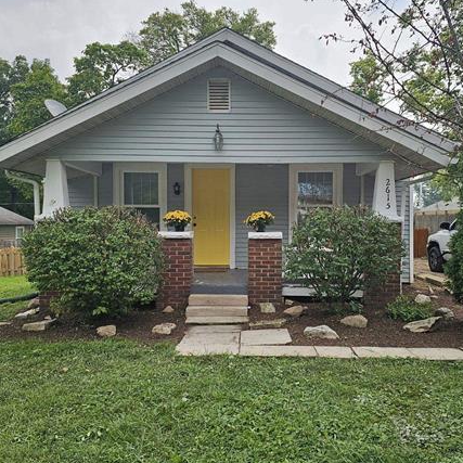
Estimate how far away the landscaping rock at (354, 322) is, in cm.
539.8
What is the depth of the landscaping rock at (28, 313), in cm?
623.2
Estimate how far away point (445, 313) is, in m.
5.863
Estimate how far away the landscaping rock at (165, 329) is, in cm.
520.7
